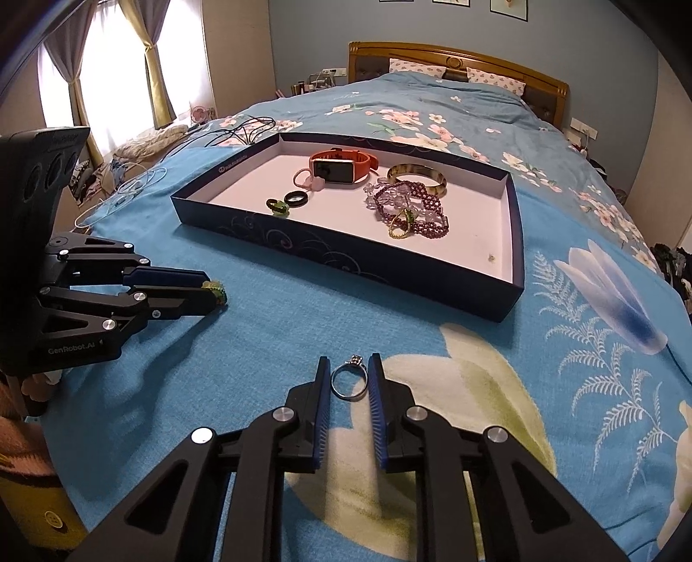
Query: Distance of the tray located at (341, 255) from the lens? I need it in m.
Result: 0.162 metres
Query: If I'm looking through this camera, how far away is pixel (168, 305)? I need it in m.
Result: 0.122 metres
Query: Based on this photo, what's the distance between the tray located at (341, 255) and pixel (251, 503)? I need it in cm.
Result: 14.0 centimetres
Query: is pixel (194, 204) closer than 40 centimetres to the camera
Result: Yes
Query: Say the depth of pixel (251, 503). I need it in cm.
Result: 4.5 centimetres
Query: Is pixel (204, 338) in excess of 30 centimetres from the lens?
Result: No
